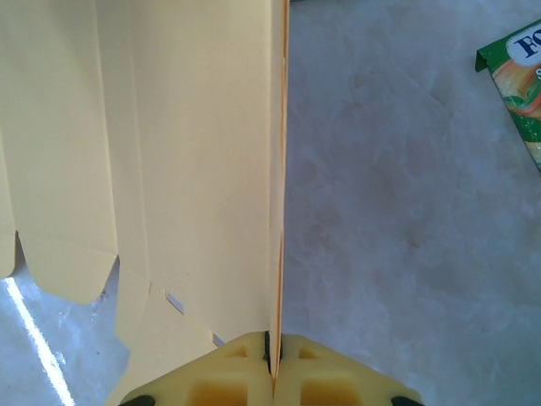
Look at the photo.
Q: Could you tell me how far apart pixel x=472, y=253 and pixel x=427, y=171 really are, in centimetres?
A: 8.9 centimetres
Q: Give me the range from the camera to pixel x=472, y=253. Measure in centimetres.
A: 34.7 centimetres
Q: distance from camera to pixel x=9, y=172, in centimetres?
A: 25.2 centimetres
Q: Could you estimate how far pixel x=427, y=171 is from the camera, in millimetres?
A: 345 millimetres
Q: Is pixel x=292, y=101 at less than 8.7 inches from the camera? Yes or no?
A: no
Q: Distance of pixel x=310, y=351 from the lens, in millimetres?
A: 80 millimetres
